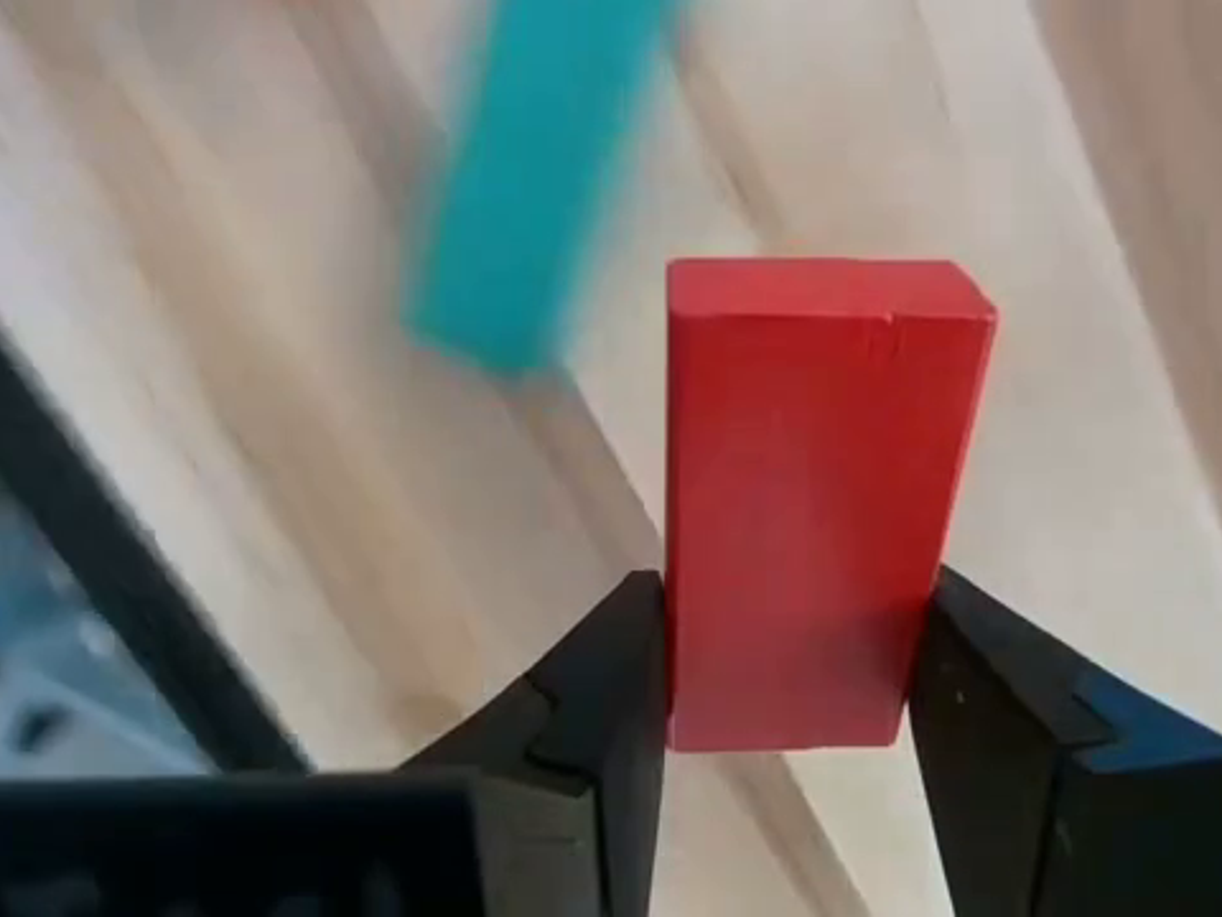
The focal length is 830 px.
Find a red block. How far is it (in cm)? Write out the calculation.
Position in the image: (826, 497)
Opposite edges: (668, 504), (953, 507)
Size in the image = sqrt((953 - 668)^2 + (507 - 504)^2) = 285 px
Real size ≈ 2.9 cm
Depth = focal length * real size / size in the image = 830 * 2.9 / 285 = 8.4 cm
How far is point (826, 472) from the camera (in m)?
0.08
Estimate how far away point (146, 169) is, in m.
0.14
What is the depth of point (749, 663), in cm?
9.4
